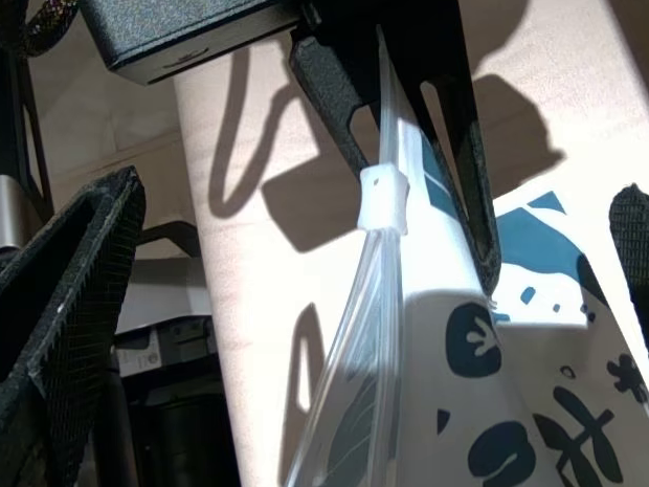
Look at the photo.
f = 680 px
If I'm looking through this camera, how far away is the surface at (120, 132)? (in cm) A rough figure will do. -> 131 cm
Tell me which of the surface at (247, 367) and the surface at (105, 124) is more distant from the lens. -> The surface at (105, 124)
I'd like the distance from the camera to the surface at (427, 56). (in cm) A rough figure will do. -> 19 cm
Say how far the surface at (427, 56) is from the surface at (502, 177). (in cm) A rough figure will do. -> 11 cm
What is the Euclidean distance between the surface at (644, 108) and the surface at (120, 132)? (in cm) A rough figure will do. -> 117 cm
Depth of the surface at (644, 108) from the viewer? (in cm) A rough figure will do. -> 28 cm
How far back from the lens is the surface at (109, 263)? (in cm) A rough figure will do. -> 10 cm
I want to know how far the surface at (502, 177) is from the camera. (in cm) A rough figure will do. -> 29 cm
